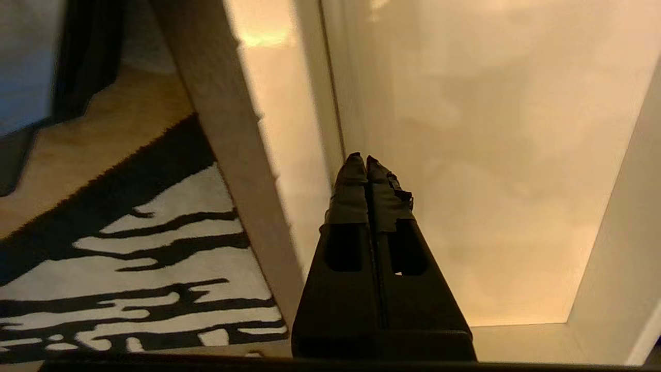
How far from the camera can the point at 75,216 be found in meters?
0.578

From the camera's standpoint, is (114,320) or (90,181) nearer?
(90,181)

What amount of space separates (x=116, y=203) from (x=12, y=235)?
0.210m

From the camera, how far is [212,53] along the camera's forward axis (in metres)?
0.475

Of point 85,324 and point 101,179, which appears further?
point 85,324

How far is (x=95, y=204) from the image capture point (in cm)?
56.8

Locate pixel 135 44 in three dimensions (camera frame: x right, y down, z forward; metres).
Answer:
(-0.271, -0.198, 0.451)

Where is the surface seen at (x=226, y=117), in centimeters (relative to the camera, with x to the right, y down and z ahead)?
(-16.8, -11.3, 52.5)

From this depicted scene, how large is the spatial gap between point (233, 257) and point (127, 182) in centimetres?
23.3

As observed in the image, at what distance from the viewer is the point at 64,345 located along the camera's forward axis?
75.0cm

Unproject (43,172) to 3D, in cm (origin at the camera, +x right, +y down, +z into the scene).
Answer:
(-46.6, -2.6, 52.8)

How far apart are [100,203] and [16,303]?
325 mm

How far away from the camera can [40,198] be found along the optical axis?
55.3 centimetres

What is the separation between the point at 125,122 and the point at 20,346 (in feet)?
2.056

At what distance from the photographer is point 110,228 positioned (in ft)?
1.961

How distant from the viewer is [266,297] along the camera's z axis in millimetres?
726

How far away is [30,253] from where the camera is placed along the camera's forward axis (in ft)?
2.009

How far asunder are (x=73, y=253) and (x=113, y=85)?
354mm

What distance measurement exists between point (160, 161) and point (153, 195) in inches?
2.72

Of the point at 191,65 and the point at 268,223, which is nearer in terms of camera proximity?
the point at 191,65

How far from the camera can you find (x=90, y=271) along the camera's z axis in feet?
2.123
